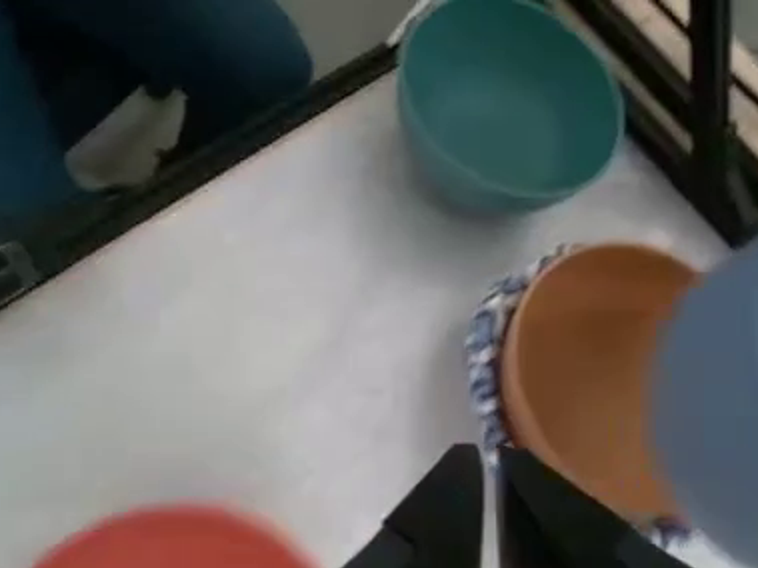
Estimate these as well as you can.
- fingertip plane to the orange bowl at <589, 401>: 0.27 m
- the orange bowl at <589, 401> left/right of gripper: right
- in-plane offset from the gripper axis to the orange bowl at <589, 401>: 0.09 m to the right, then 0.11 m down
